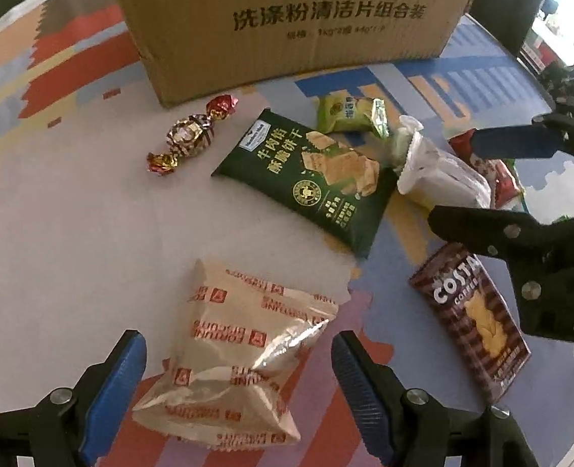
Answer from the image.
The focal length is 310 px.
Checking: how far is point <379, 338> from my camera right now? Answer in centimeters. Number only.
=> 14.1
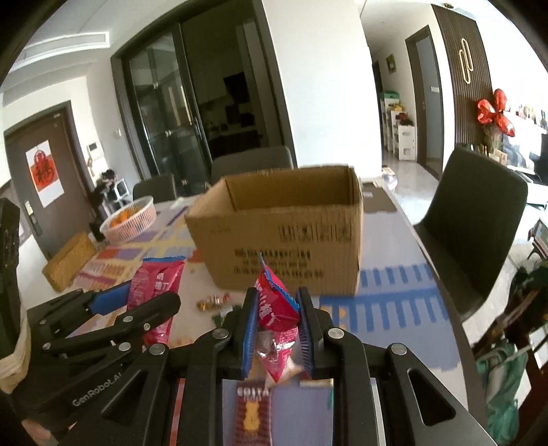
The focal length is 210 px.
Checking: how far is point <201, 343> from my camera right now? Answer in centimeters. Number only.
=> 6.8
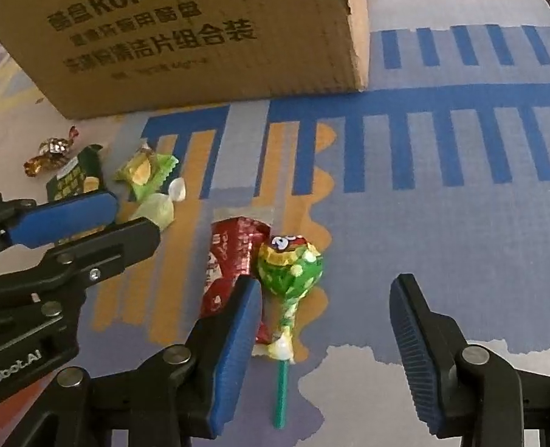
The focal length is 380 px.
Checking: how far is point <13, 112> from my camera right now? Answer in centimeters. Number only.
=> 32.3
